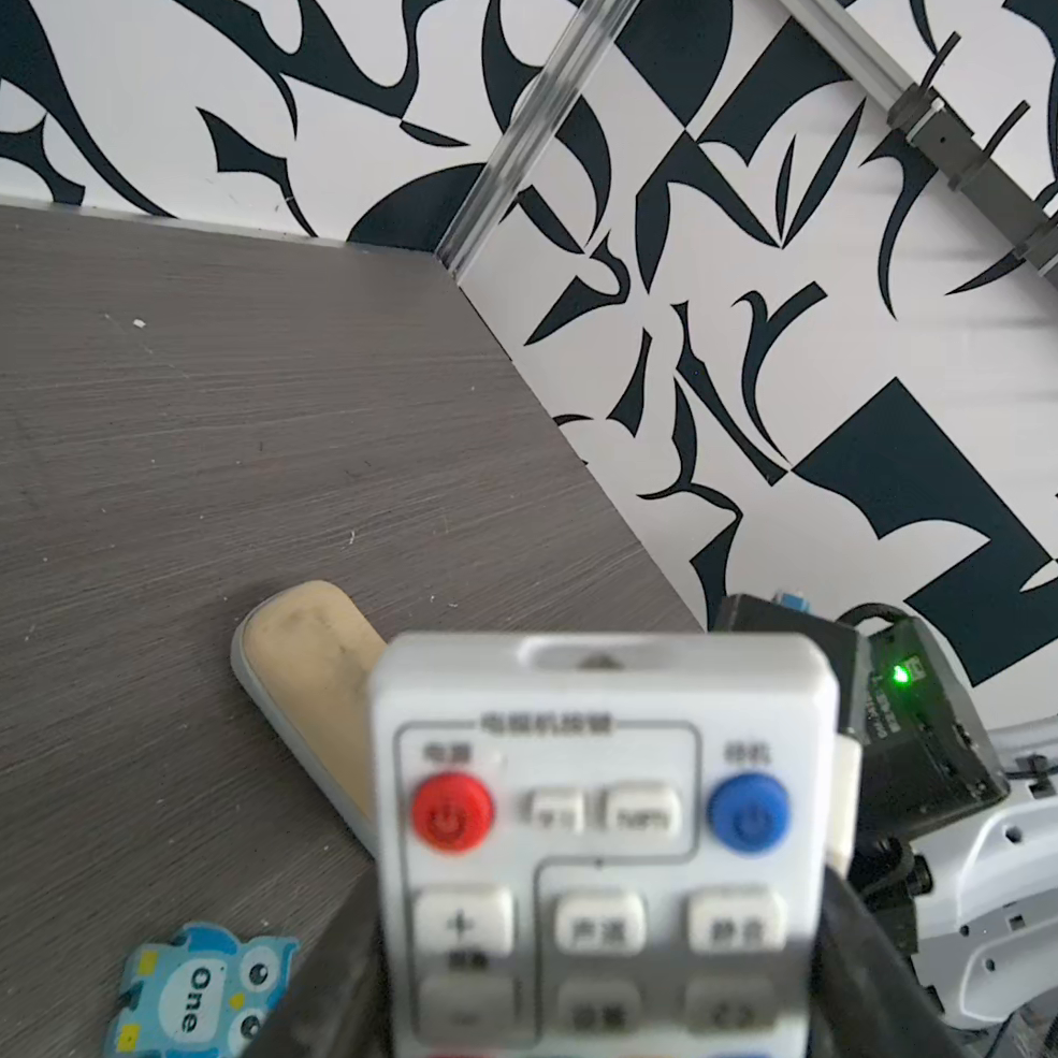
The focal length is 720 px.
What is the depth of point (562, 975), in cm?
7.5
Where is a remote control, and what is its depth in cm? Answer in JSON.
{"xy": [599, 778], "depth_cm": 7.1}
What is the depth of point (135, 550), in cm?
42.2
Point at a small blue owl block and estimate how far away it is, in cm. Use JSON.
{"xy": [205, 983], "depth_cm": 31.1}
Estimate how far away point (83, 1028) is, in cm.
29.3
